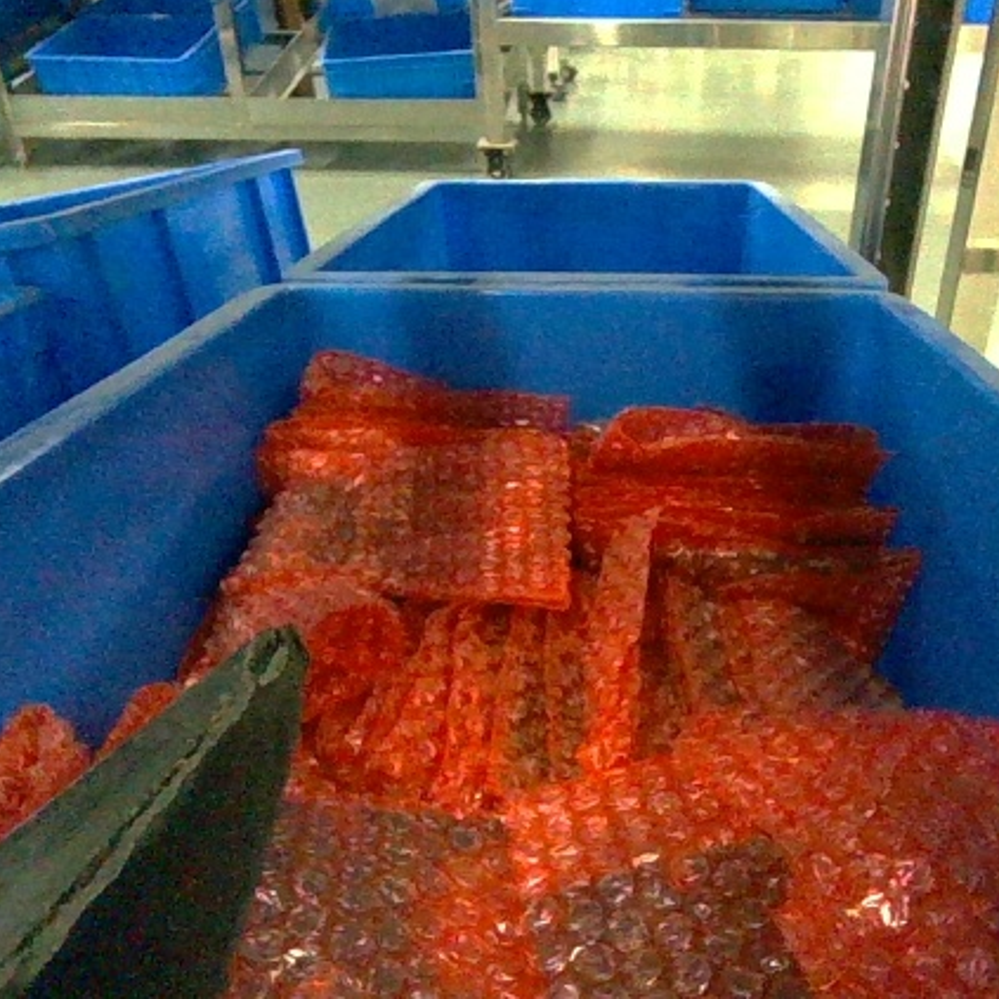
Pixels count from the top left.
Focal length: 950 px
is the gripper right of the large blue bin at (x=53, y=572)
(Y/N)
=> Y.
Ignoring left-right and up-down, how far ahead of the fingers along the tool axis is the large blue bin at (x=53, y=572)? No need to be exact.
=> Close to 16 cm.
